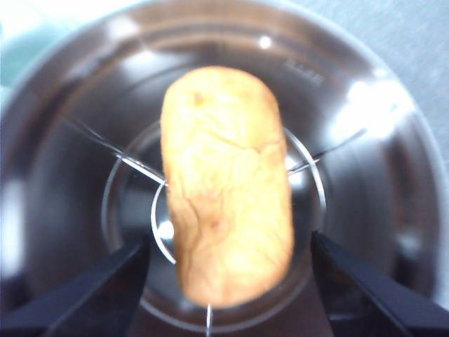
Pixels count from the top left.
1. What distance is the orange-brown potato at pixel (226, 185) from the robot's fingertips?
Distance is 2.8 cm.
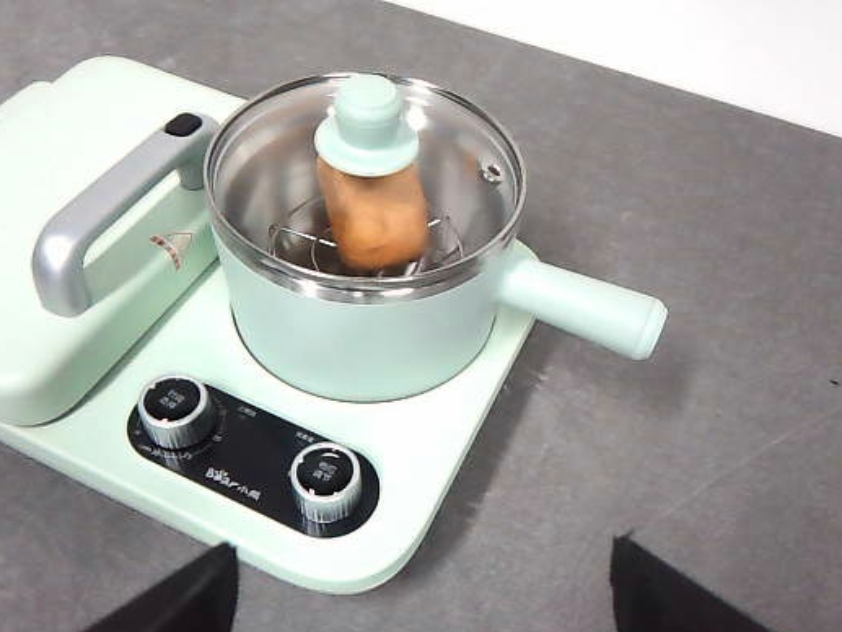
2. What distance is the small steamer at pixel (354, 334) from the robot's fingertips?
Distance is 22.8 cm.
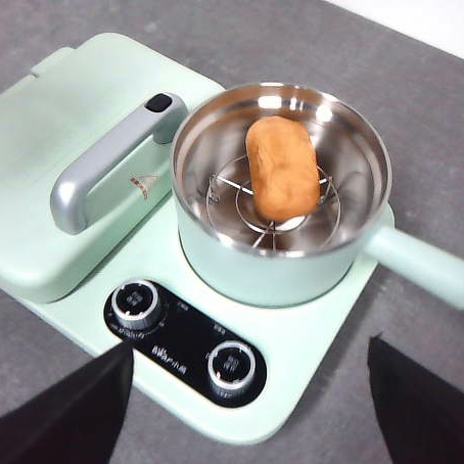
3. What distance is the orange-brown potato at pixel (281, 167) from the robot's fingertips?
Distance is 22.2 cm.
